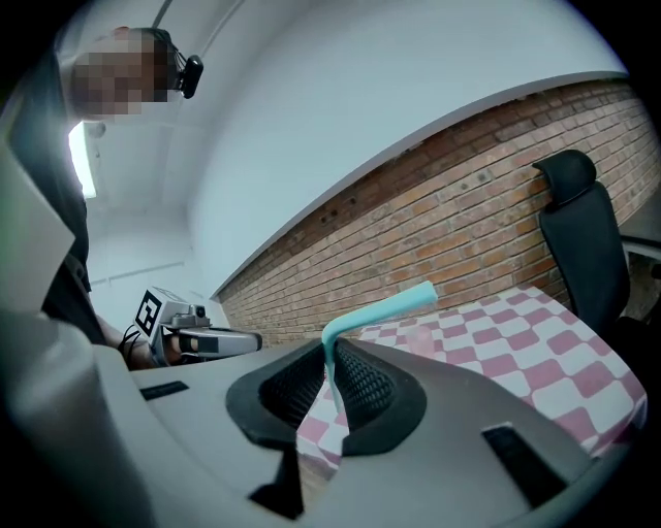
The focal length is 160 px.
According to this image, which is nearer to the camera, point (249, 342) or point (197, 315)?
point (249, 342)

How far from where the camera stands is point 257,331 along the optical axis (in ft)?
5.137

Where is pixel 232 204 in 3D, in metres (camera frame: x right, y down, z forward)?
(-0.769, -0.457, 1.079)

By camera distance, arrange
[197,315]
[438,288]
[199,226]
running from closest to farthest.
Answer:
1. [197,315]
2. [438,288]
3. [199,226]

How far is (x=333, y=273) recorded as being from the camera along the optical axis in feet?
2.844

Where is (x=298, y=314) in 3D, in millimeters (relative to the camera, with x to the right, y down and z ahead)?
(-227, 378, 1095)

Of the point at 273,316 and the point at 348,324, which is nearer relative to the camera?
the point at 348,324

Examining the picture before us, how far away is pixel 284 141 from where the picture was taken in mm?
696

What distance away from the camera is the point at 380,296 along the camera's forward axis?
735 mm

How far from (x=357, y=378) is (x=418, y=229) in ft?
2.149

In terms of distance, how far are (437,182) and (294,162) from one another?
653mm

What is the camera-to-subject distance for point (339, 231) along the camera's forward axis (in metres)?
0.798

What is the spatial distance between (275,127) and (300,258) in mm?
817

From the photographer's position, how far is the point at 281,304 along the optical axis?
119.3 cm

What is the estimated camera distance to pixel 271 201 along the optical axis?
0.830 metres

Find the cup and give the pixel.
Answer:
(418, 335)

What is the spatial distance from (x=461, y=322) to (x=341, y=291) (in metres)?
0.584

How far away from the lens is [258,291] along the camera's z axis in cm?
136.0

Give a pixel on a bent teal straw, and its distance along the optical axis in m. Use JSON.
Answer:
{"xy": [380, 310], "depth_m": 0.079}
